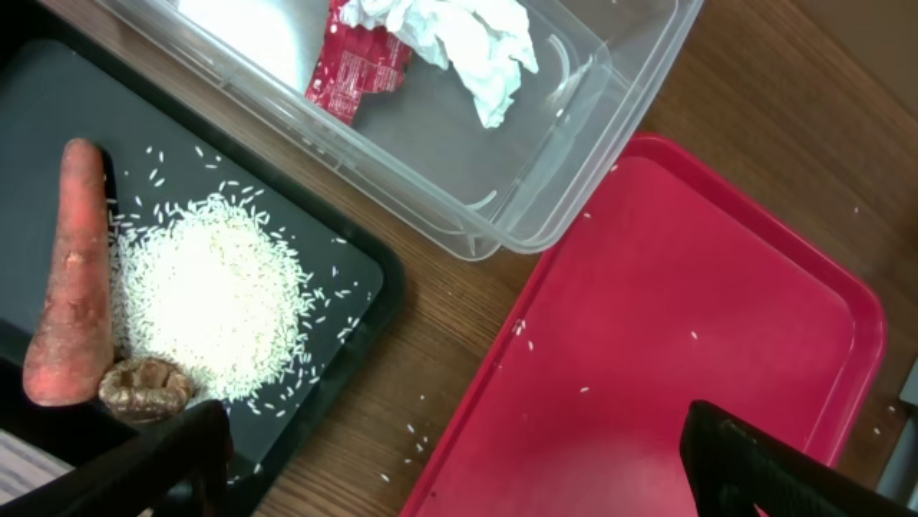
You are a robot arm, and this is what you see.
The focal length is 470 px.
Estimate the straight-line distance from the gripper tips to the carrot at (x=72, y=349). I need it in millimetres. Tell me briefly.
249 millimeters, roughly.
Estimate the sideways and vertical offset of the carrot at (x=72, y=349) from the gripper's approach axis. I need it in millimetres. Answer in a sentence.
In the end effector's frame, pointing the fingers straight at the carrot at (x=72, y=349) calls for a shift of 202 millimeters to the left and 75 millimeters down.
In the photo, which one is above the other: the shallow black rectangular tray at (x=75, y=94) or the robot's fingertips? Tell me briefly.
In the photo, the shallow black rectangular tray at (x=75, y=94) is above the robot's fingertips.
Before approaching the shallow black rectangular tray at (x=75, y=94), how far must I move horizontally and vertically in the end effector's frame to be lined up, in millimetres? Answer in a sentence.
It's 226 millimeters to the left and 41 millimeters up in the gripper's frame.
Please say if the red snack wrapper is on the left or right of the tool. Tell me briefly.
Looks like left.
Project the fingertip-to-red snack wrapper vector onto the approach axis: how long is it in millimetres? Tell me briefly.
238 millimeters ahead.
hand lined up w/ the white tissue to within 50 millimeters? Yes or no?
No
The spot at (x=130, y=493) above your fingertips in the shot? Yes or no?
No.
